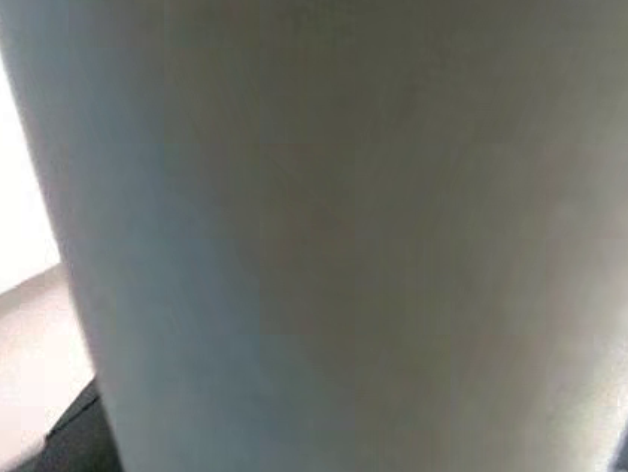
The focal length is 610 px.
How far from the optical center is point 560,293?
0.05m

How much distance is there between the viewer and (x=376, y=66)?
0.121 ft

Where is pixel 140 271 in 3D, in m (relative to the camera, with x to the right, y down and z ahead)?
(-0.014, 0.003, 0.047)

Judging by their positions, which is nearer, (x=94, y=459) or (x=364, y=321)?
(x=364, y=321)

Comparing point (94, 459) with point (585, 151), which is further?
point (94, 459)

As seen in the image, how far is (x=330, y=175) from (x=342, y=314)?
0.035 feet

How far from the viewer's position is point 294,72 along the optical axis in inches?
1.44

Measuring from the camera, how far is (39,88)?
0.04 metres

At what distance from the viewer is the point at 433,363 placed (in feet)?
0.16

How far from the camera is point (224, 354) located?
48mm

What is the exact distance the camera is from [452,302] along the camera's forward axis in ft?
0.15

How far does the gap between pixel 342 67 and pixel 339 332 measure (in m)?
0.02

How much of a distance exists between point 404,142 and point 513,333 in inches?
0.72

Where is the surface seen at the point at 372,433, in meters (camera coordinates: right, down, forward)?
(0.005, 0.016, 0.051)

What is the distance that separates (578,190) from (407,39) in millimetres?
16

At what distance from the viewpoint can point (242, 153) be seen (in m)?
0.04

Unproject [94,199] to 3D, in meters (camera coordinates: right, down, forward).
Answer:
(-0.017, -0.003, 0.046)

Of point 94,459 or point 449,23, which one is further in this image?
point 94,459

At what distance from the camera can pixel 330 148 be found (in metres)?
0.04
